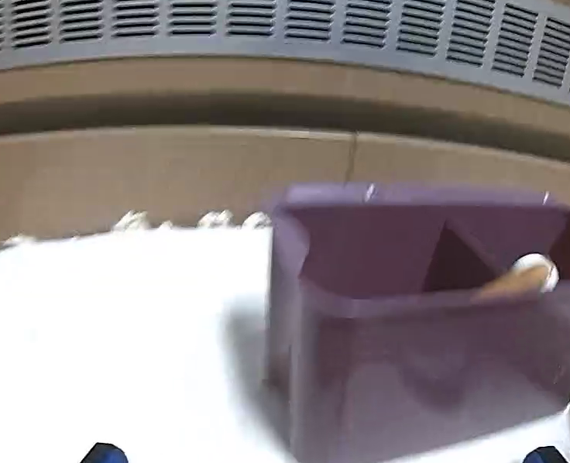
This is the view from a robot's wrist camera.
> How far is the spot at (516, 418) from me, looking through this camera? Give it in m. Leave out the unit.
0.222
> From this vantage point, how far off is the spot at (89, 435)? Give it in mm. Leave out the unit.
209
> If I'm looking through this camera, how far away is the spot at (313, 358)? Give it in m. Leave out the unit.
0.167
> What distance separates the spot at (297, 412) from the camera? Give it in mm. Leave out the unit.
190
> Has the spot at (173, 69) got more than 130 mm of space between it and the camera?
yes
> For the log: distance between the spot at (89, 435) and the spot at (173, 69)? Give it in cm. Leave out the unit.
23.1
